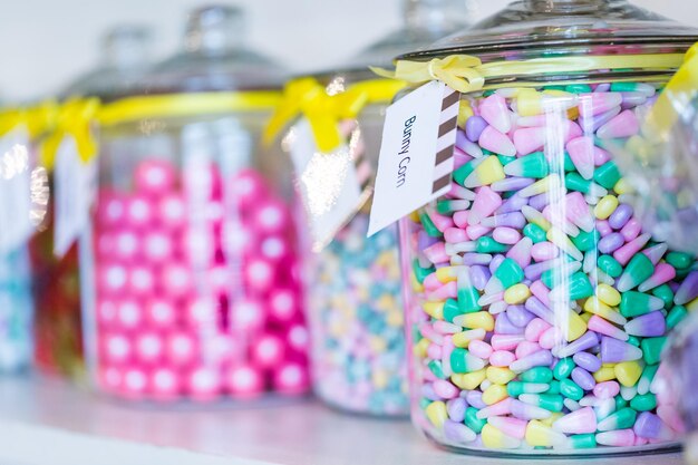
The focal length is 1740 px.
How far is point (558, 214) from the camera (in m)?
0.885
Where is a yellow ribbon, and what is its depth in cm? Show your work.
Location: (481, 74)
Opposite edges: (374, 71), (681, 60)
Size in pixels = sqrt((681 - 374)^2 + (71 - 60)^2) = 307 px
True size ≈ 15.9 cm
Depth = focal length * true size / size in pixels = 1740 * 15.9 / 307 = 90.1 cm
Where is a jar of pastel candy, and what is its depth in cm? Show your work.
Location: (194, 231)
Opposite edges: (191, 398), (201, 10)
Size in pixels = sqrt((201 - 191)^2 + (398 - 10)^2) = 388 px
True size ≈ 25.8 cm
Depth = focal length * true size / size in pixels = 1740 * 25.8 / 388 = 115.7 cm
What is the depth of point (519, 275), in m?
0.892
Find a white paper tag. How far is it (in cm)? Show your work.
Location: (415, 153)
Opposite edges: (369, 235), (442, 83)
Size in pixels = sqrt((442 - 369)^2 + (235 - 83)^2) = 169 px
True size ≈ 8.8 cm
Depth = focal length * true size / size in pixels = 1740 * 8.8 / 169 = 90.6 cm
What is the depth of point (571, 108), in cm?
88.5
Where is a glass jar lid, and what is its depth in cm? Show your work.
Location: (214, 58)
Opposite edges: (144, 78), (277, 64)
Size in pixels = sqrt((277 - 144)^2 + (78 - 64)^2) = 134 px
True size ≈ 9.1 cm
Depth = focal length * true size / size in pixels = 1740 * 9.1 / 134 = 118.2 cm
